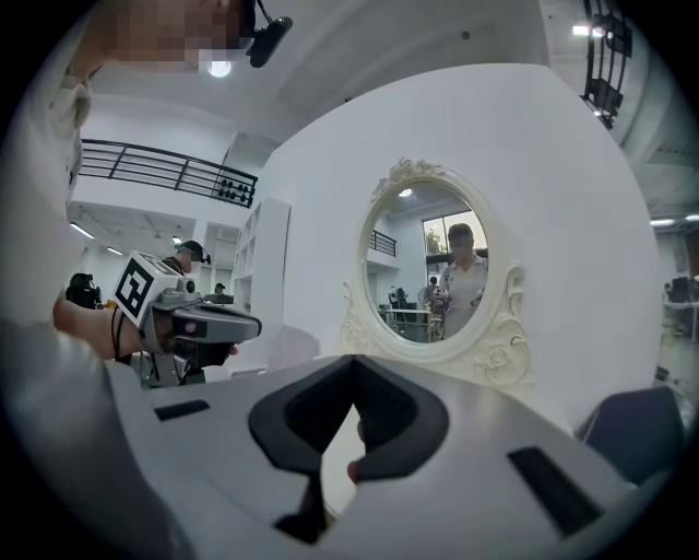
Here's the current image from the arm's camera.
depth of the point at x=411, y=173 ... 50.6 centimetres.
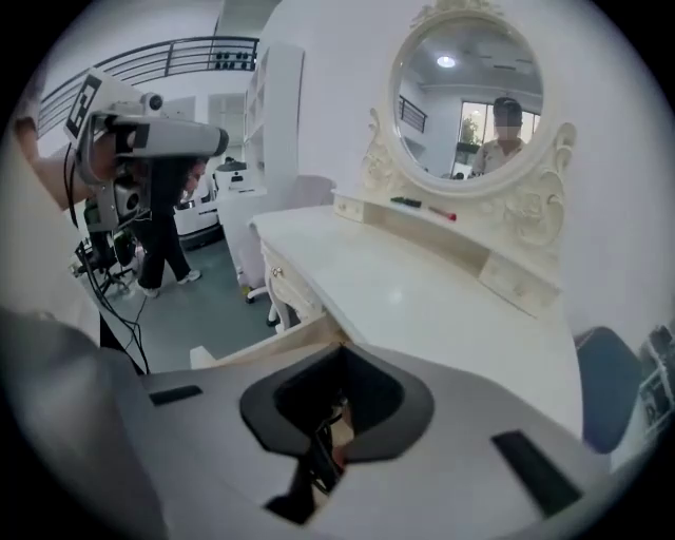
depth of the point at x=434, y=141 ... 36.2 centimetres.
